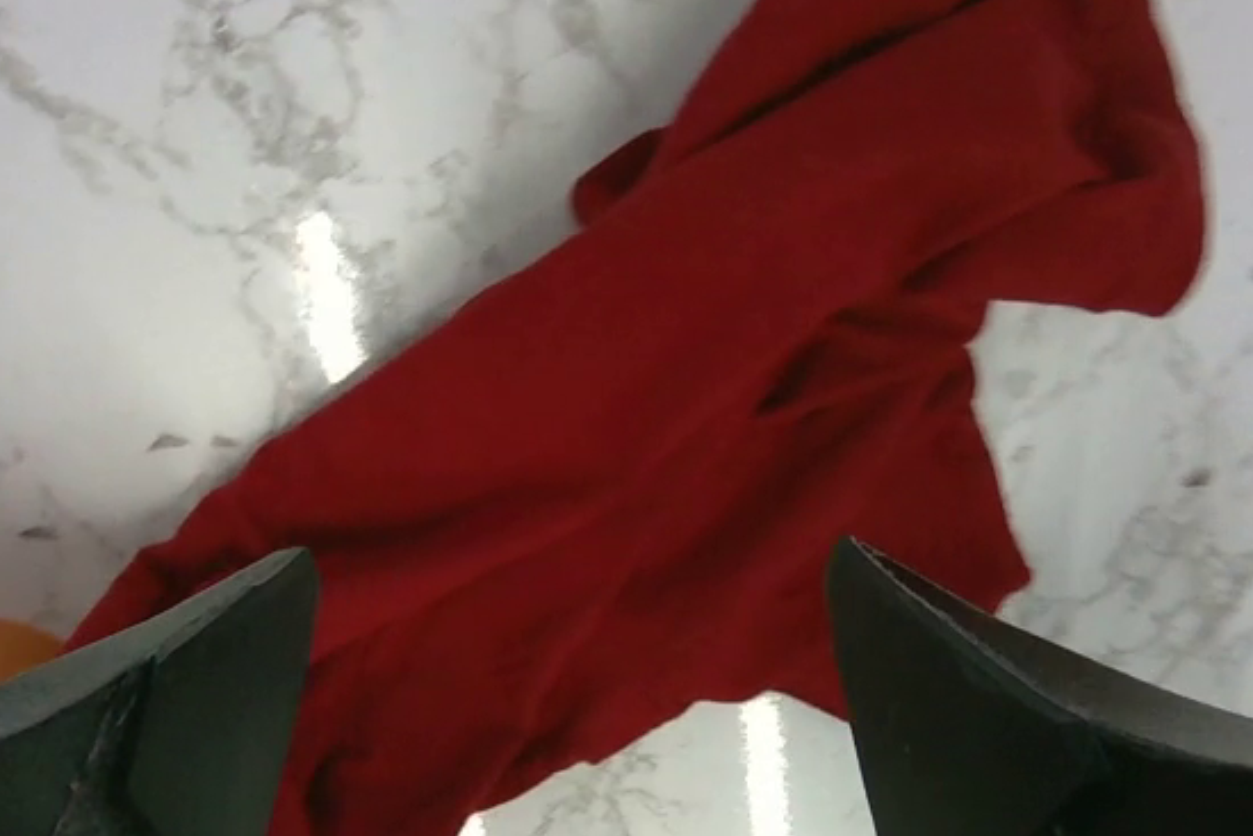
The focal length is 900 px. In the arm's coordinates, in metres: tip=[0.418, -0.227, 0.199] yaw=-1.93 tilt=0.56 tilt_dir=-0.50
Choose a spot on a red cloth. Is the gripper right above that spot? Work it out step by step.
Red cloth: at (572, 511)
Going straight down, the gripper lands at: (533, 365)
Error right in the image ~ 0.013 m
Error up in the image ~ -0.053 m
Image right, in the arm's axes = (cos(yaw), sin(yaw)) = (cos(-1.93), sin(-1.93)) = (-0.352, -0.936)
Image up, in the arm's axes = (-sin(yaw), cos(yaw)) = (0.936, -0.352)
Move = error right * image right + error up * image up = 0.013 * (-0.352, -0.936) + (-0.053) * (0.936, -0.352) = (-0.054, 0.006) m
New position = tip + move = (0.418, -0.227) + (-0.054, 0.006) = (0.364, -0.221) m
Distance to move = sqrt((-0.054)**2 + 0.006**2) = 0.054 m
Lined up (within 0.02 m)? 0.054 >= 0.02, so no
